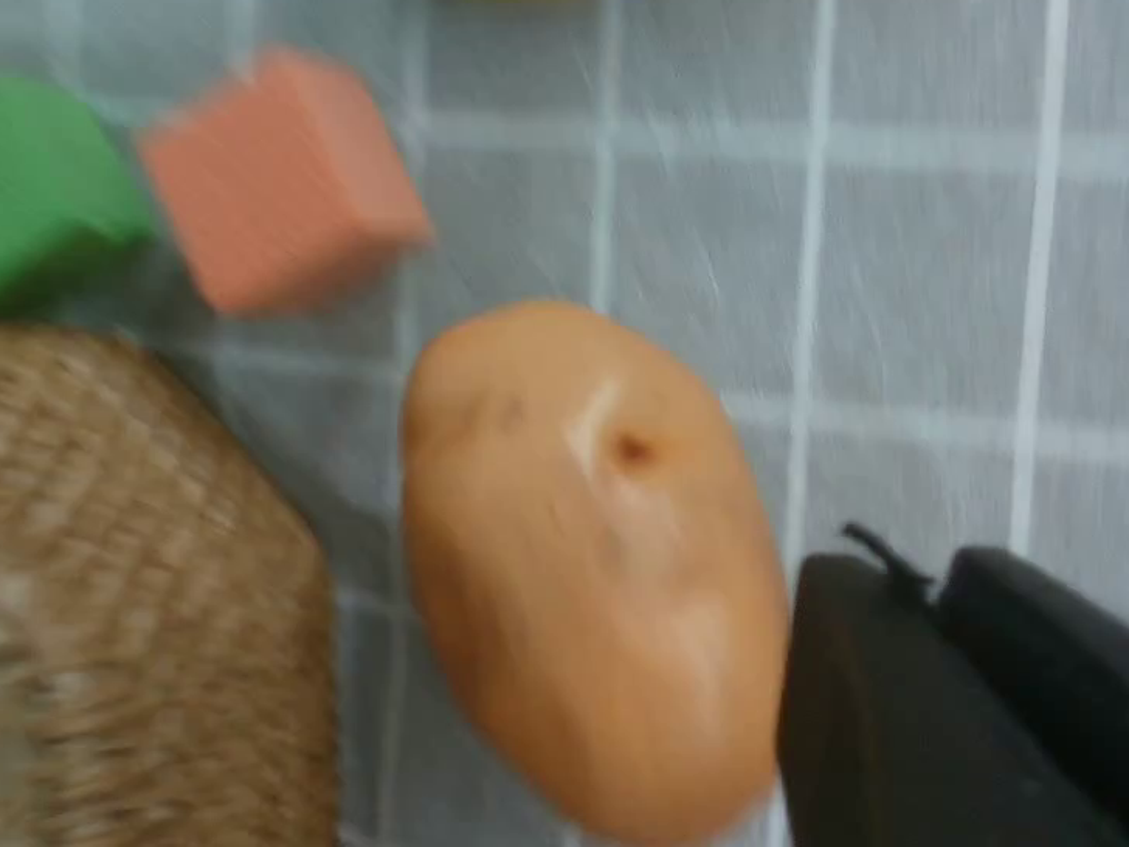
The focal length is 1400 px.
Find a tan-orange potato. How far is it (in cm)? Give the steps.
Position in the image: (585, 518)
Edge pixels: (428, 633), (766, 520)
Span in pixels = sqrt((766 - 428)^2 + (633 - 520)^2) = 356 px
Actual span: about 6.0 cm
Depth = focal length * actual span / span in pixels = 1400 * 6.0 / 356 = 23.6 cm
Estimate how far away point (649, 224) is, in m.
0.28
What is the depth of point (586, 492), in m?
0.22
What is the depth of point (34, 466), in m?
0.21
